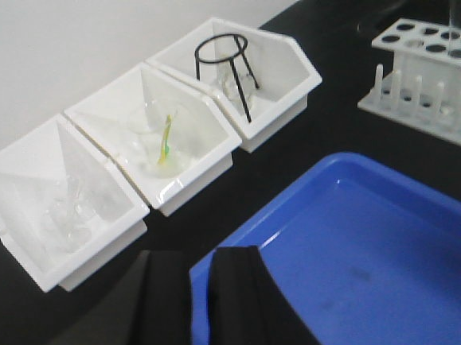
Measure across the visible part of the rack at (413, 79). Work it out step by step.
Real size ~ 14.5 cm
Endpoints: (409, 126), (420, 21)
Apparent size = sqrt((420 - 409)**2 + (126 - 21)**2) = 106 px
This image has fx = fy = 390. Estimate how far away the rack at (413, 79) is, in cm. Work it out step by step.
Distance = focal length * real size / apparent size = 390 * 14.5 / 106 = 53.3 cm
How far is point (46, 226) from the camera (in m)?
0.576
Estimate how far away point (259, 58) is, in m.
0.648
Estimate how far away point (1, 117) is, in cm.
62.8
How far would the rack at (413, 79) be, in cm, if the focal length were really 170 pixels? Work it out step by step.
Distance = focal length * real size / apparent size = 170 * 14.5 / 106 = 23.3 cm
